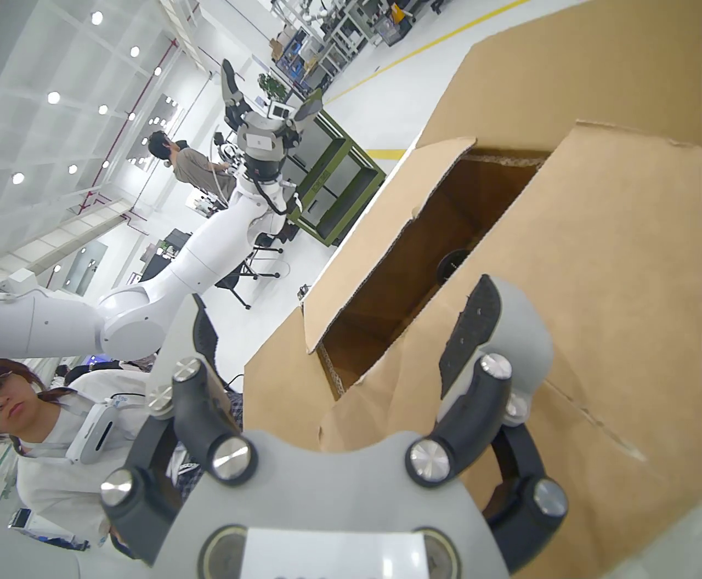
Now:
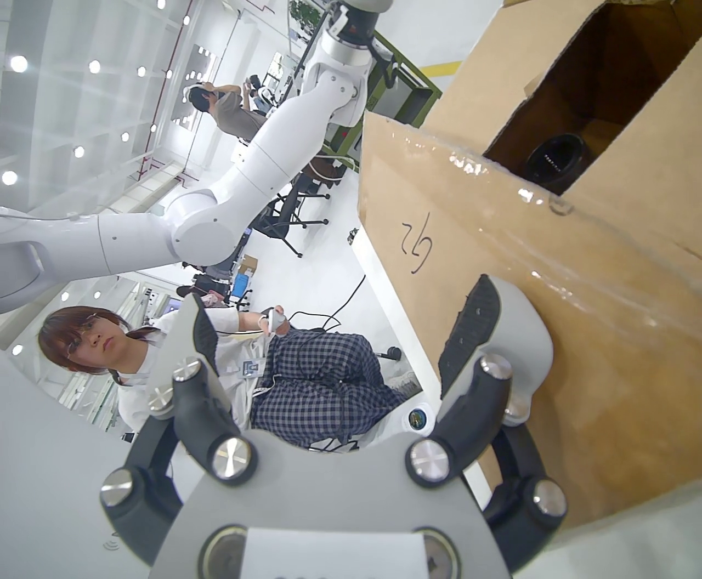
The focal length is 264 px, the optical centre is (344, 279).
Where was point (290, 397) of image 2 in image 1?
hidden
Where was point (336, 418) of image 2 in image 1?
hidden
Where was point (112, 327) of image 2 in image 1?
[24, 387]
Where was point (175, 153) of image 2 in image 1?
[125, 191]
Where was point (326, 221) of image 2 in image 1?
[277, 275]
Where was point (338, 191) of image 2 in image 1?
[291, 247]
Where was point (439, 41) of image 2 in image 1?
[388, 129]
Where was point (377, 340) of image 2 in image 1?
hidden
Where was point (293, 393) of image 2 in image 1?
hidden
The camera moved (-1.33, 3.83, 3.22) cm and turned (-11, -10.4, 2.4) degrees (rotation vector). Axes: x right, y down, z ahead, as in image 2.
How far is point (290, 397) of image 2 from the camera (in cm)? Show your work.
In image 1: hidden, so can't triangulate
Depth by eye ~ 80.7 cm
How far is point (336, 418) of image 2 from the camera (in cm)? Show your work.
In image 1: hidden, so can't triangulate
Depth by eye ~ 72.6 cm
